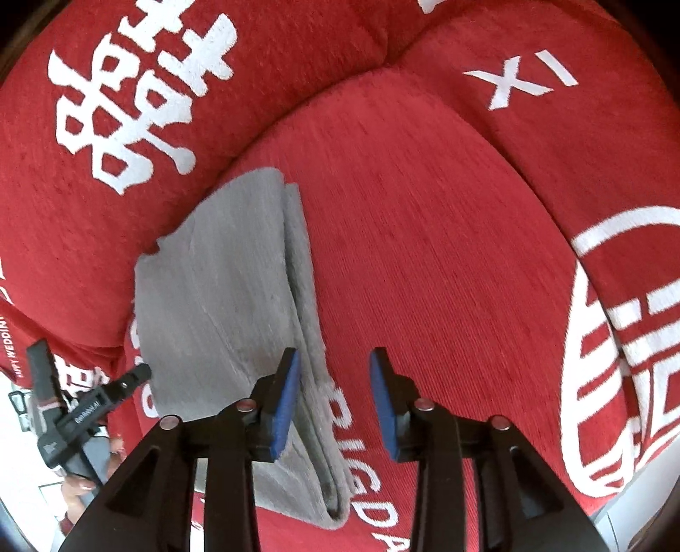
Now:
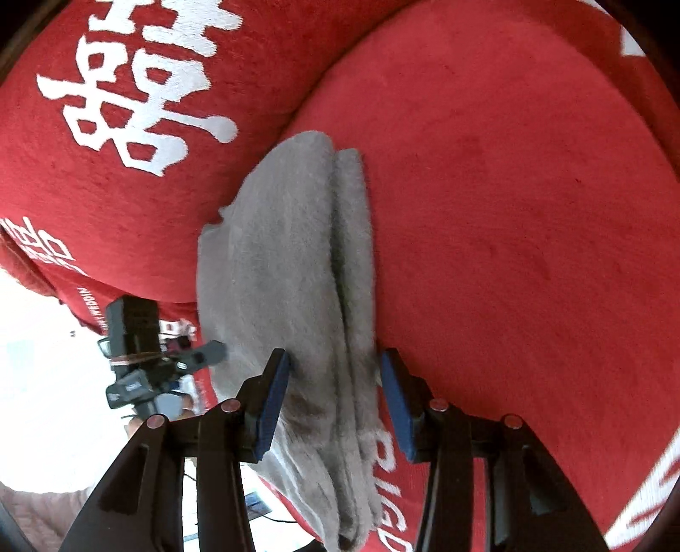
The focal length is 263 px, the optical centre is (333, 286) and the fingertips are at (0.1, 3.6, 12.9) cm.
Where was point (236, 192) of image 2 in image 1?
[180, 222]
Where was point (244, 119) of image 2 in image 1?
[202, 156]
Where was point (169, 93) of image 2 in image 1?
[158, 117]
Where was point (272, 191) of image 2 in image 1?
[237, 208]
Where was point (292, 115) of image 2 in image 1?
[233, 160]
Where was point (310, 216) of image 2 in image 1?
[273, 226]
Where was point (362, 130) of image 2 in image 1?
[301, 170]
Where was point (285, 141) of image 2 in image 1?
[233, 178]
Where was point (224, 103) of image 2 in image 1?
[194, 139]
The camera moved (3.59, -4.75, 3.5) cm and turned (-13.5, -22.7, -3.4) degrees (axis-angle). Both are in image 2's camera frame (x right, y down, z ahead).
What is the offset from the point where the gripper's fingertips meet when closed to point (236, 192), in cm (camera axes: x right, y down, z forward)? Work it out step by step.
In image 1: (180, 222)
Lens distortion: too large to triangulate
Estimated depth ≈ 24.9 cm
Right of the camera ≈ -10.1 cm
Down from the camera ≈ -9.8 cm
From the fingertips = (right, down, depth) - fingertips = (-10.1, -9.8, 24.9) - (0.1, 3.6, 12.9) = (-10.2, -13.4, 12.0) cm
If I closed now, would that point be between the fingertips? no
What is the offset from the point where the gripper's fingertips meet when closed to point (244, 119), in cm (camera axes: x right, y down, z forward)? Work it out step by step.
In image 1: (202, 156)
Lens distortion: too large to triangulate
Estimated depth ≈ 16.0 cm
Right of the camera ≈ -6.7 cm
Down from the camera ≈ -12.5 cm
From the fingertips = (right, down, depth) - fingertips = (-6.7, -12.5, 16.0) - (0.1, 3.6, 12.9) = (-6.8, -16.1, 3.1) cm
If I closed now, would that point be between the fingertips? no
